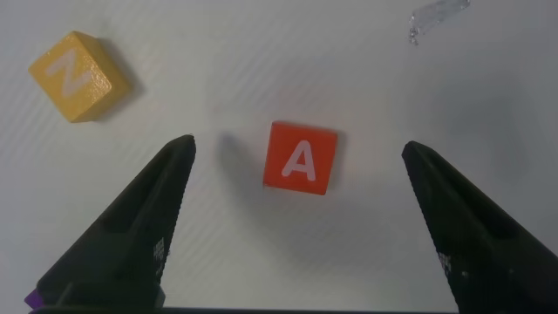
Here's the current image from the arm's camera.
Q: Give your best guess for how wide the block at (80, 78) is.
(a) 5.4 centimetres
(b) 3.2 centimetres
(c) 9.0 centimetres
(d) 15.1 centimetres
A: b
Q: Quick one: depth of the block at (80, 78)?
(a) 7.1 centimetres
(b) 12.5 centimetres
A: b
